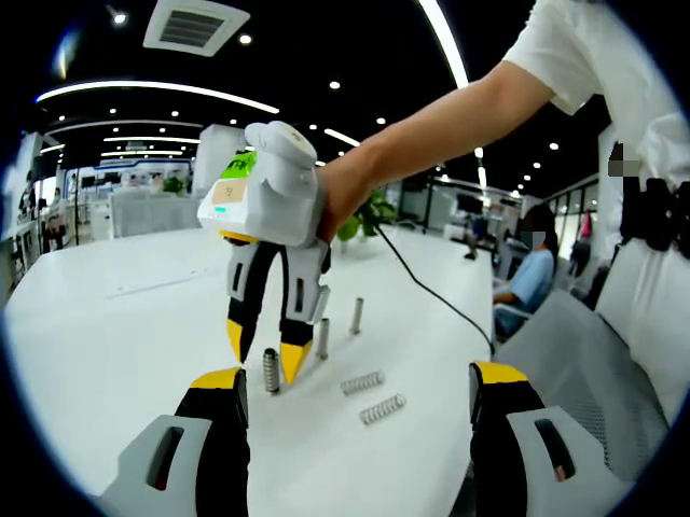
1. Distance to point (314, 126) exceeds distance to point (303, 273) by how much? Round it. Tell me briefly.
Around 447 centimetres deeper.
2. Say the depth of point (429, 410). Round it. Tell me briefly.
21 centimetres, roughly.
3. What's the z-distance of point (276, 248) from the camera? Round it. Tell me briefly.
19 centimetres, roughly.
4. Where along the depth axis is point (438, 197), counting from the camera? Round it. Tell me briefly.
Depth: 509 centimetres.
